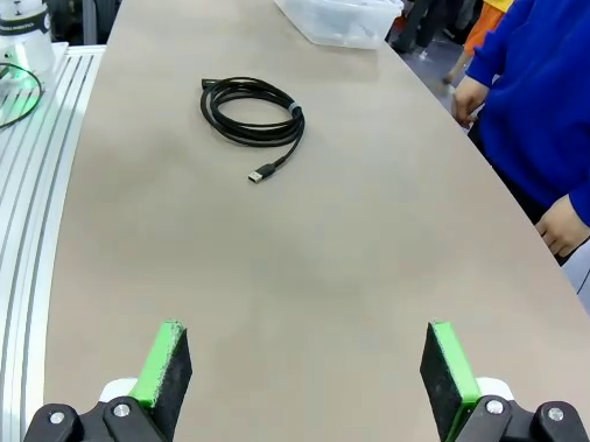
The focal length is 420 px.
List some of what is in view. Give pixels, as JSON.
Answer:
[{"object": "cable", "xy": [296, 123]}, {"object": "clear bin", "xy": [315, 16]}]

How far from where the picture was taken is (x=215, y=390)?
31.1 cm

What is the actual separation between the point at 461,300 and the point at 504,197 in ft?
0.76

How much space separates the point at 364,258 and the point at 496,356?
173mm

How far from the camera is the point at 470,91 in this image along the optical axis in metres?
0.89

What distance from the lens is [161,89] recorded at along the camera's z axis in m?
0.59

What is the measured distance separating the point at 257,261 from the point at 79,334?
0.586ft

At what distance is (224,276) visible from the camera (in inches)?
15.25

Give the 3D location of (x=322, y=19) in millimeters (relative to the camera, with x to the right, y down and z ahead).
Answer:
(53, -386, 751)

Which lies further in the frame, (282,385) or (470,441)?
(282,385)

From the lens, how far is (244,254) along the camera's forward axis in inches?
16.11

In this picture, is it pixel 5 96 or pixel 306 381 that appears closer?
pixel 306 381

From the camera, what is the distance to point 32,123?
2.310 ft

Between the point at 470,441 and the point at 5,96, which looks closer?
the point at 470,441

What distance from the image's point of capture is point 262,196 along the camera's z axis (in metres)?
0.47

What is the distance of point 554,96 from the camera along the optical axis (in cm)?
63.4

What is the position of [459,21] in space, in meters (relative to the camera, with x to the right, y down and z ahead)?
(1.444, -1.749, 3.246)

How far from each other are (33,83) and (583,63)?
3.552ft
